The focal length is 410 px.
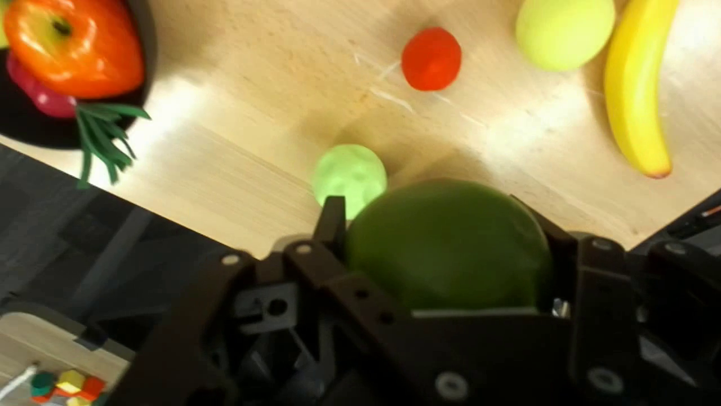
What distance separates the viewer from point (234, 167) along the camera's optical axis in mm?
392

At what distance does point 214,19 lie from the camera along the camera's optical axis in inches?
12.34

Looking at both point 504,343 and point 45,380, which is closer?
point 504,343

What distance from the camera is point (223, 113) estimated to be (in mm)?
359

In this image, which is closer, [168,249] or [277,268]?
[277,268]

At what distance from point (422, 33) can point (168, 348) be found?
0.905 ft

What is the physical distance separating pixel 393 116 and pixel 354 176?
66mm

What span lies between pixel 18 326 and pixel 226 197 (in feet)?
2.49

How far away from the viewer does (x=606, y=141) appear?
0.36 m

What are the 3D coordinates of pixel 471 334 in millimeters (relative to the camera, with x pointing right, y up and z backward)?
(24, -28, -89)

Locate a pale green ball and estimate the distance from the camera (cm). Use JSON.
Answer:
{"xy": [349, 176], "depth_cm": 33.4}

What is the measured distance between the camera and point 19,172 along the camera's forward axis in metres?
1.42

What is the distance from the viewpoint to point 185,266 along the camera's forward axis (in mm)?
1377

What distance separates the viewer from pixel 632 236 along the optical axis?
420 mm

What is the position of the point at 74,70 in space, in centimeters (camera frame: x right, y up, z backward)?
(-17.3, 8.1, -24.9)

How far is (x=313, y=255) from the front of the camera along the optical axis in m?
0.12

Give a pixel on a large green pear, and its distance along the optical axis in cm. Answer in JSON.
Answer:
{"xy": [450, 248], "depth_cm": 11.6}

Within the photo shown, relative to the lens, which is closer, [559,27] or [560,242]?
[560,242]

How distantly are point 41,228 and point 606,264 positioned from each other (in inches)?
76.74
